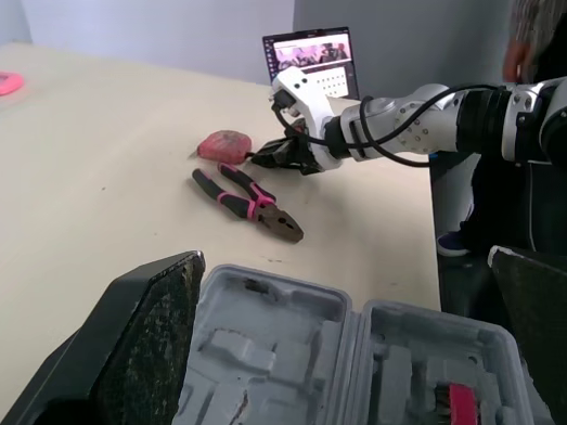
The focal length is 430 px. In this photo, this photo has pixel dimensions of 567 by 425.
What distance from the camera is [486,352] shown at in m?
0.304

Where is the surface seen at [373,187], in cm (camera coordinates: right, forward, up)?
(10.6, 49.7, 3.0)

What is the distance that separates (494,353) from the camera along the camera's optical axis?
0.972 ft

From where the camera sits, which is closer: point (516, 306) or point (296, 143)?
point (516, 306)

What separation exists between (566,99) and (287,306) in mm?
257

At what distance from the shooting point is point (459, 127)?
35.4 centimetres

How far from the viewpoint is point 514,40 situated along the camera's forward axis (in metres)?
0.835

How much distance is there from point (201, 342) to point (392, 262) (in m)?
0.189

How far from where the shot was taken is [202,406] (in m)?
0.271

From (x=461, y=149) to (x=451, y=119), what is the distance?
28mm

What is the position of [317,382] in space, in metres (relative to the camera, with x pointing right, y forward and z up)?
(0.022, 0.277, -0.112)

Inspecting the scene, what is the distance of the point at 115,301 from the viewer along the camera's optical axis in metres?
0.070

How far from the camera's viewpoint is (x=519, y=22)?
0.830 m

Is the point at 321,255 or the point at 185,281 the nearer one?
the point at 185,281

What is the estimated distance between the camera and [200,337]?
31.0 cm

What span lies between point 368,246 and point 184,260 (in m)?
0.336

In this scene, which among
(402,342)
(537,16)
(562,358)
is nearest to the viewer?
(562,358)

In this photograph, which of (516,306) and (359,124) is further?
(359,124)

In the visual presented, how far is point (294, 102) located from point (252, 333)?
0.248 metres

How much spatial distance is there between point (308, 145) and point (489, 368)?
27.7 centimetres

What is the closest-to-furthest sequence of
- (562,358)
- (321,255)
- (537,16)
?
(562,358) → (321,255) → (537,16)

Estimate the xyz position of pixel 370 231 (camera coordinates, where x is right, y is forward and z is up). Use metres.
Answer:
(0.089, 0.430, -0.019)

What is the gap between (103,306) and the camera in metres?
0.070
